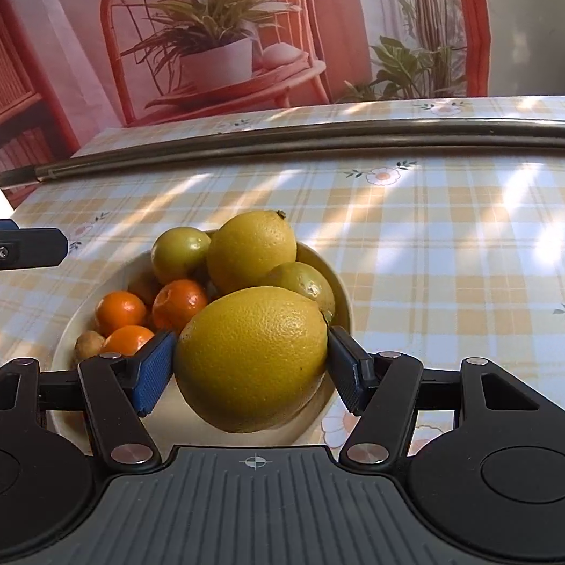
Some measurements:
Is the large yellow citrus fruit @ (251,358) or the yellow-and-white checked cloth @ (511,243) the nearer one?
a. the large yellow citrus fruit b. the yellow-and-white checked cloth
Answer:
a
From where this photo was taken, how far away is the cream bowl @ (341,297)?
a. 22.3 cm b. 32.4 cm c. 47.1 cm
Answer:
a
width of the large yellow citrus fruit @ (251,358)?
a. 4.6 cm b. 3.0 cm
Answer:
a
